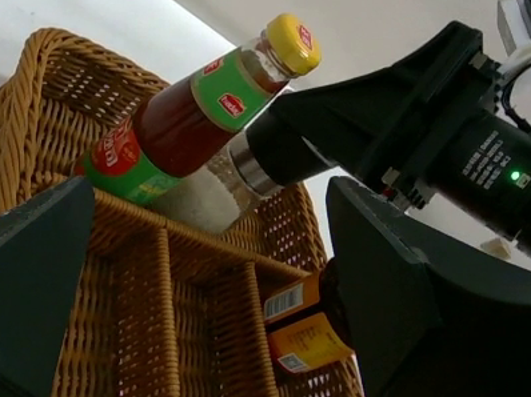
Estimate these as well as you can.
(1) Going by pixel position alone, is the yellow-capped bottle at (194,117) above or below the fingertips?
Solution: Above.
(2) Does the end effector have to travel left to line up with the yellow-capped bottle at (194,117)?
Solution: Yes.
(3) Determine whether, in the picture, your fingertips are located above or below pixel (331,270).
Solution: Above.
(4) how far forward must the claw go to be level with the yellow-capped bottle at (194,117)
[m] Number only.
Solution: 0.105
